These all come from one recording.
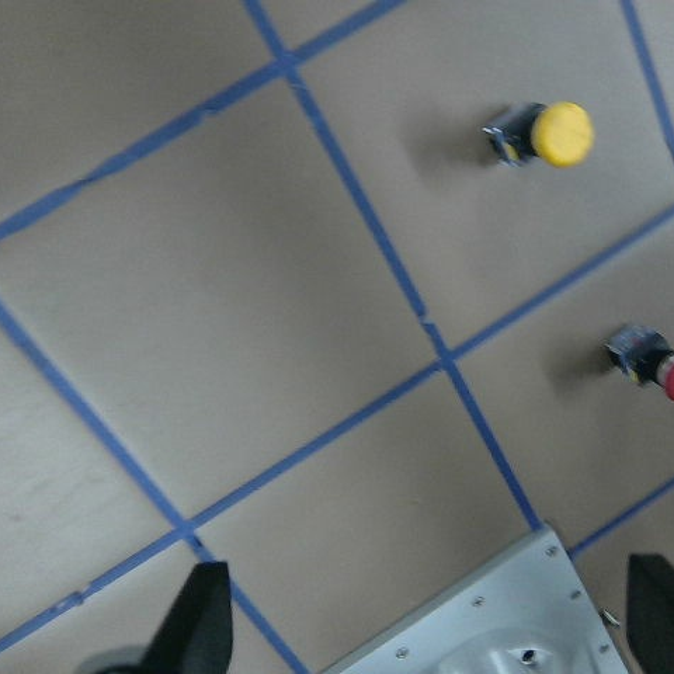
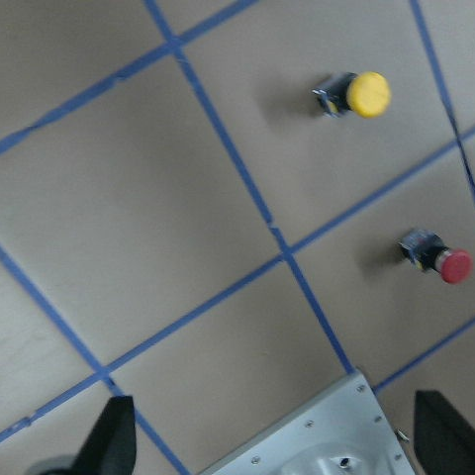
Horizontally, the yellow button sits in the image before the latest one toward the right.
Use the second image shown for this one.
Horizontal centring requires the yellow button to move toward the left.
